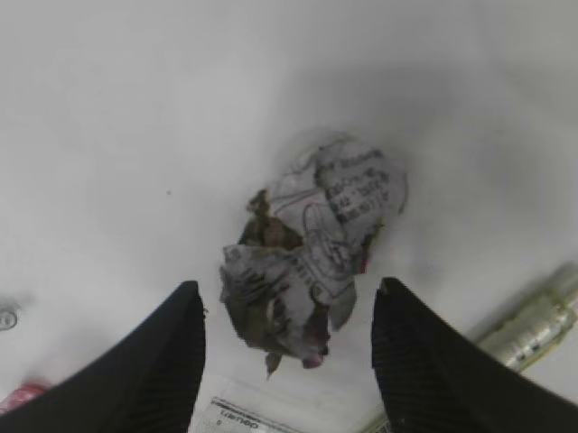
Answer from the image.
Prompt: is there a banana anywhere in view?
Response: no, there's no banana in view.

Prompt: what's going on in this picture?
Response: two dark gripper fingers reach in over a pale surface with a crumpled greyish-brown wad on it and a few other small items around the edges.

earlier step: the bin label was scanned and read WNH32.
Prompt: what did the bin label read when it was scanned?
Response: the bin label read WNH32.

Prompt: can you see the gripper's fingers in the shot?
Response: yes, two dark fingers show at the bottom of the shot.

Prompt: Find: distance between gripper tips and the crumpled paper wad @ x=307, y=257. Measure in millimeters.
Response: About 16 millimeters

